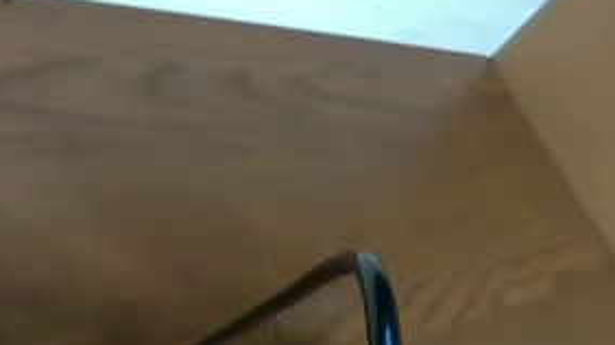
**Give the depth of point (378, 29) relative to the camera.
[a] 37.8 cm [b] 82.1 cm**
[b] 82.1 cm

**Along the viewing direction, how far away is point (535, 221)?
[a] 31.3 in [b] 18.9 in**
[a] 31.3 in

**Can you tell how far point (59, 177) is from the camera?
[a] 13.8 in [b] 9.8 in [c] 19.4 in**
[c] 19.4 in

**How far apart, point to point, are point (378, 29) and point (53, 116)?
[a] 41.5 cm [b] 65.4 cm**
[a] 41.5 cm

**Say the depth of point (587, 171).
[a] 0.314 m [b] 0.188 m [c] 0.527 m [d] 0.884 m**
[d] 0.884 m

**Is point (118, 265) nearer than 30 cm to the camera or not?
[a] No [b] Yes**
[a] No

